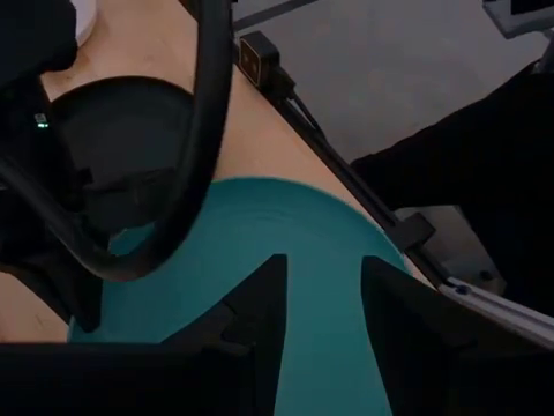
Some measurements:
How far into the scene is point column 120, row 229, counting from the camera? 20.2 centimeters
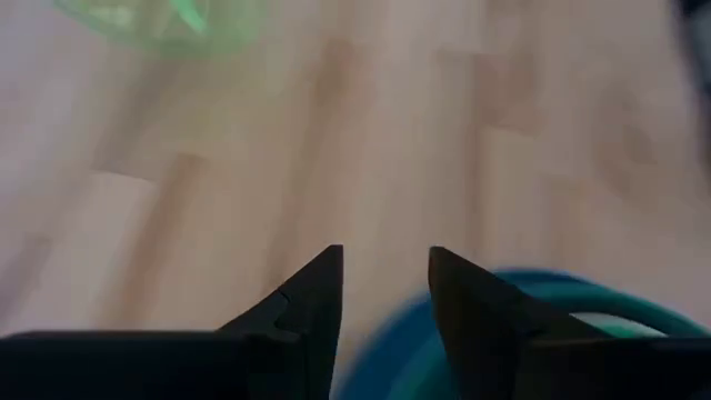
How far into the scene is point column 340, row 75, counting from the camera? 29.8 centimeters
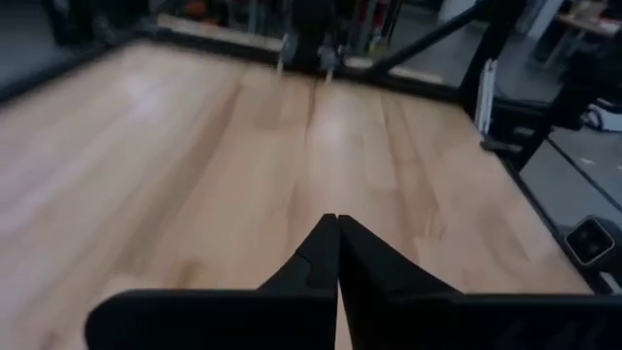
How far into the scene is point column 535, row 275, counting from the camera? 34.4 centimeters
